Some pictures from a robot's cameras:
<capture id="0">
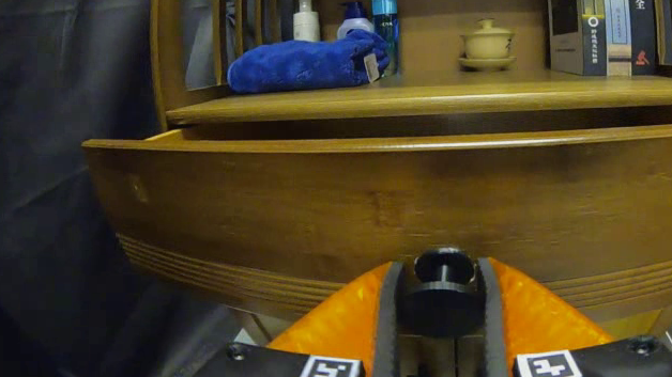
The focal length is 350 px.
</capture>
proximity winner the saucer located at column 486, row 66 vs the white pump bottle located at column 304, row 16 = saucer
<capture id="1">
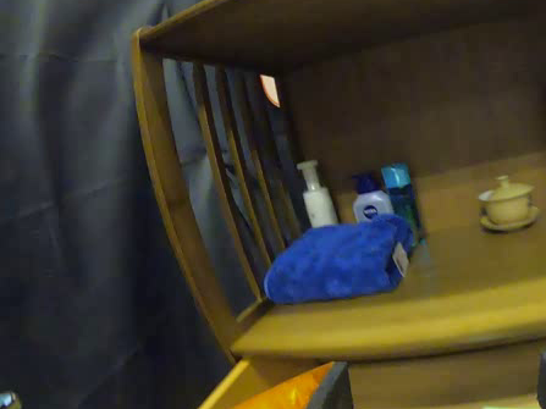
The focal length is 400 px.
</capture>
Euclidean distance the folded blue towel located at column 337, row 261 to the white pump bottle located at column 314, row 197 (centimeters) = 22
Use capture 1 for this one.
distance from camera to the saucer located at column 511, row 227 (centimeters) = 49
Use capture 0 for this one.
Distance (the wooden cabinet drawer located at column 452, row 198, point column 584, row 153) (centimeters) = 6
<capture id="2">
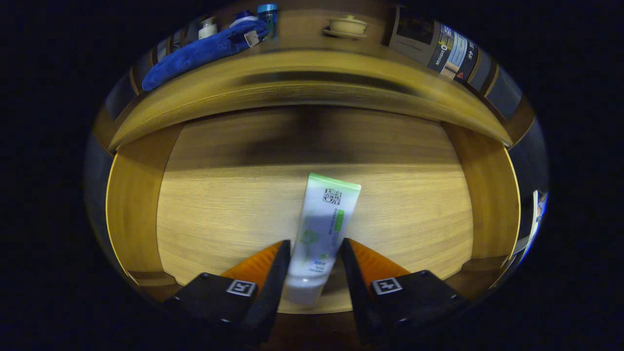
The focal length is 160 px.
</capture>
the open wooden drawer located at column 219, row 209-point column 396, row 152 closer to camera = open wooden drawer located at column 219, row 209
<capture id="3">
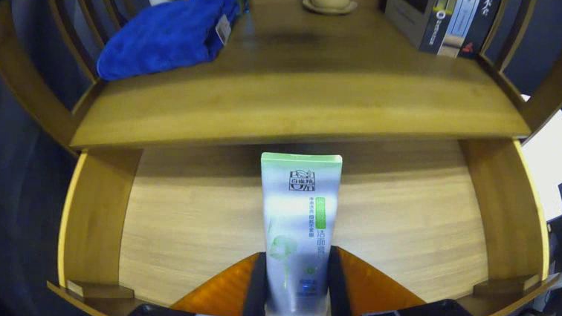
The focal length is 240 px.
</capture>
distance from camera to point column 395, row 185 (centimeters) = 28
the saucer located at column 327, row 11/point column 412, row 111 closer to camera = point column 412, row 111
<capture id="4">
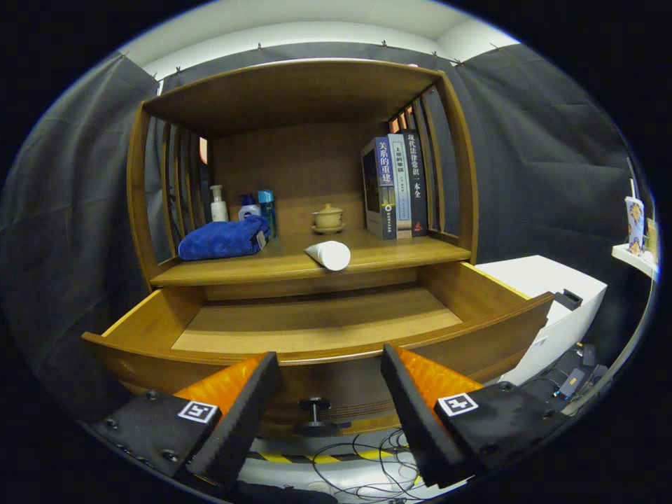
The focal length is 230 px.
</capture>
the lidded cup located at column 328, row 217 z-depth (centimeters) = 57
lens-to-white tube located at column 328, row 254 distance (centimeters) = 28
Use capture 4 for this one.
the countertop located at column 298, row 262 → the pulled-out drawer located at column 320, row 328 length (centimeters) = 13
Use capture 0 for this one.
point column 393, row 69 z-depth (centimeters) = 52
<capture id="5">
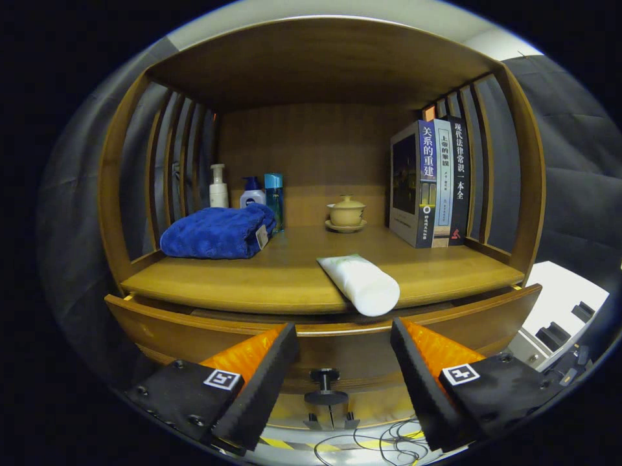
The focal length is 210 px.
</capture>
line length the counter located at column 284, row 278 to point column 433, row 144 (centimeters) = 32
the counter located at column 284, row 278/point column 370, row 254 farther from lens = point column 370, row 254
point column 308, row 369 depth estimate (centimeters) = 13
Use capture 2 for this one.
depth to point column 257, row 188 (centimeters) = 17
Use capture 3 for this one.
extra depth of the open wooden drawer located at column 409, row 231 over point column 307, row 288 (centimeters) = 13
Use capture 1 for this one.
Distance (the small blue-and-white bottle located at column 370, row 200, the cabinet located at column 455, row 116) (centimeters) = 21
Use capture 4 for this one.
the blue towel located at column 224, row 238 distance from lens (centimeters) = 40
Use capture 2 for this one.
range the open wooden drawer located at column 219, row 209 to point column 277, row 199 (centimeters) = 7
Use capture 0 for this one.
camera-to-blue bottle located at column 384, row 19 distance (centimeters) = 48
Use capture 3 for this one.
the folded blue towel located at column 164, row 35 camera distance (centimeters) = 22
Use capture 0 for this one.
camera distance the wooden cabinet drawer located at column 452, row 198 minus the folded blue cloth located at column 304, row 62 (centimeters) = -21
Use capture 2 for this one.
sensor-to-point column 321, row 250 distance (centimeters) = 13
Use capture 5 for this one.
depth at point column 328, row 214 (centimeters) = 53
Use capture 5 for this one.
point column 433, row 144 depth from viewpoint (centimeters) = 27
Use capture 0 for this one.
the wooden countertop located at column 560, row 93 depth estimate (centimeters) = 20
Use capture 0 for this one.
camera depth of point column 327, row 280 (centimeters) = 20
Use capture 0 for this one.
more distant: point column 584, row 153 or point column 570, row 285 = point column 570, row 285
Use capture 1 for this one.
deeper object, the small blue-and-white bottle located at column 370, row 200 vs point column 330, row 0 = small blue-and-white bottle located at column 370, row 200
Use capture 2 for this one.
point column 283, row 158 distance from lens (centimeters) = 19
